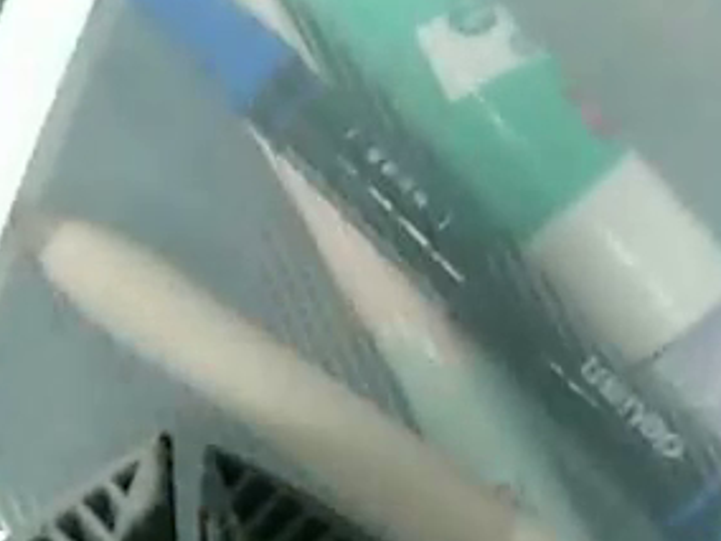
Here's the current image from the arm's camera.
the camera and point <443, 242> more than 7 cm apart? yep
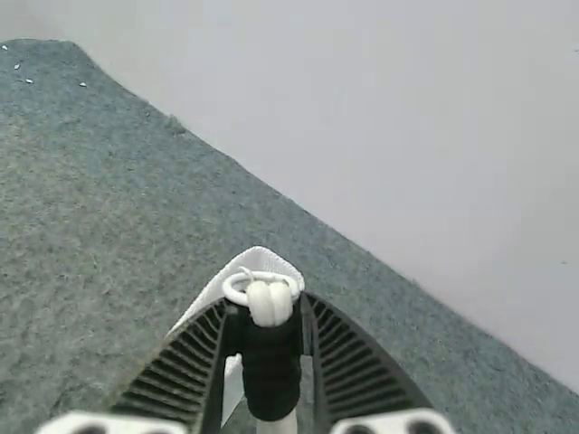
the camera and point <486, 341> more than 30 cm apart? yep
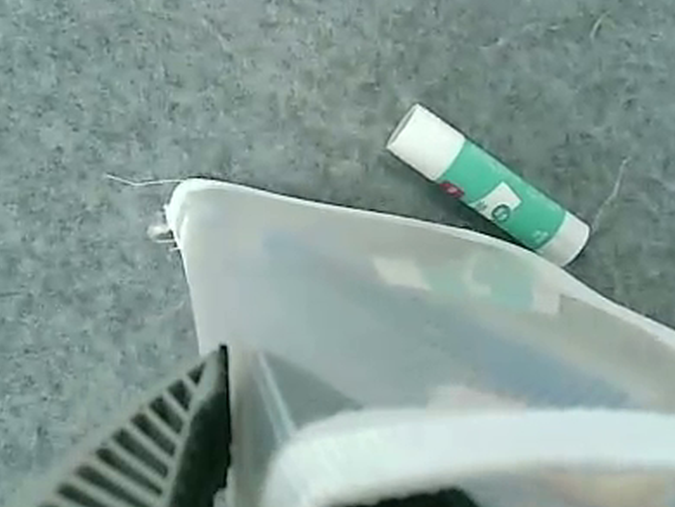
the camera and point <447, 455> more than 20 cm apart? nope
